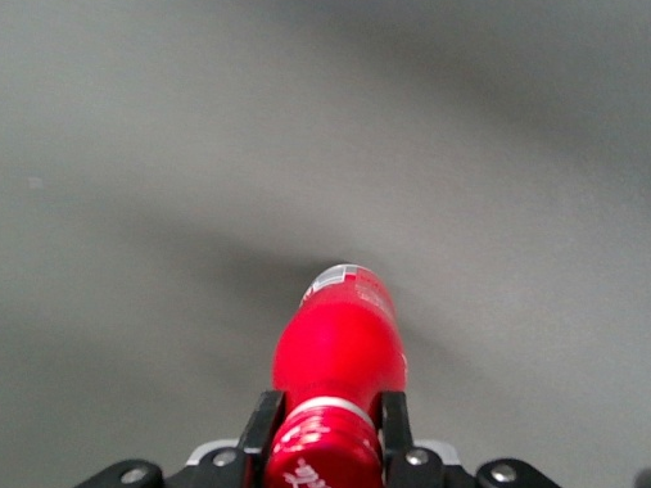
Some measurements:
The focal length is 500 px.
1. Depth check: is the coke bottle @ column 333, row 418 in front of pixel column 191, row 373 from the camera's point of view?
yep
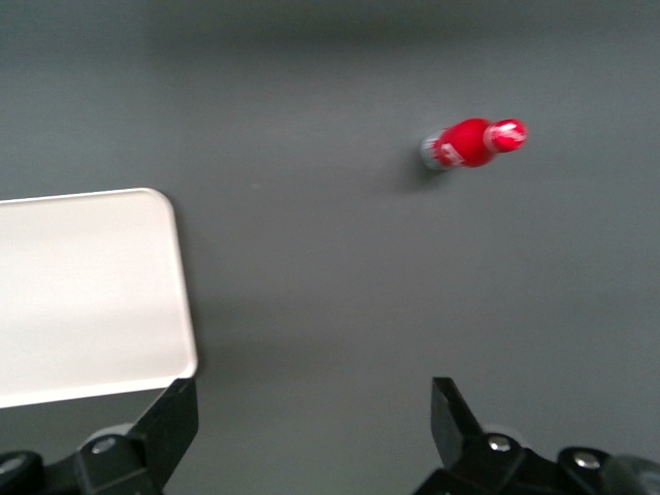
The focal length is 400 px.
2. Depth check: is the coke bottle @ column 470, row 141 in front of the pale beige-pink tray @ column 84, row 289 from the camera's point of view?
yep
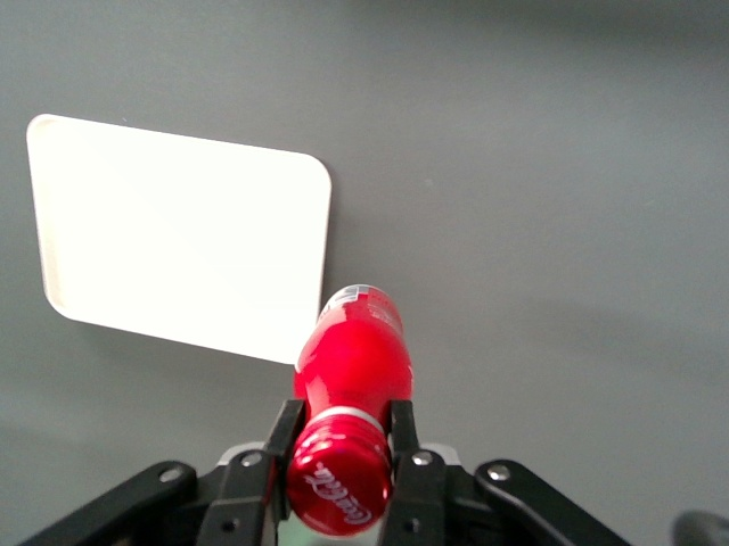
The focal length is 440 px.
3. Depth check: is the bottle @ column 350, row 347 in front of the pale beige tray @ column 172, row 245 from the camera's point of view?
yep
